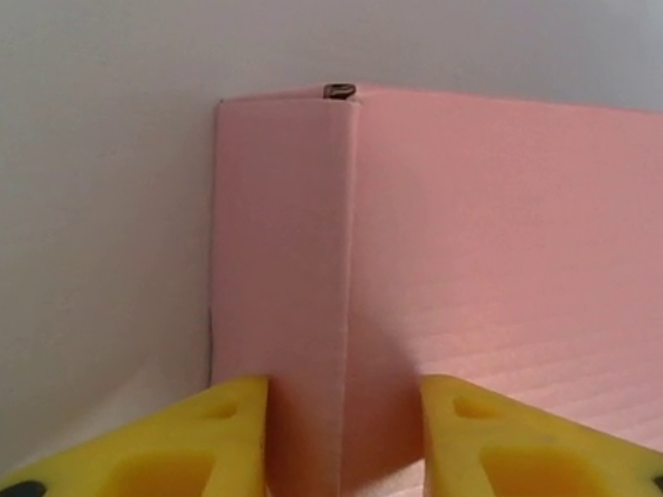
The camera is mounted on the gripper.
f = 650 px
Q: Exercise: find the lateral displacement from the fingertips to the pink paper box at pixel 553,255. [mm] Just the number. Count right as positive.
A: 31
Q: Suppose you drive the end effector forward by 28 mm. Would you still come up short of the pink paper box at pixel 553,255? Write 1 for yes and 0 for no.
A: 0
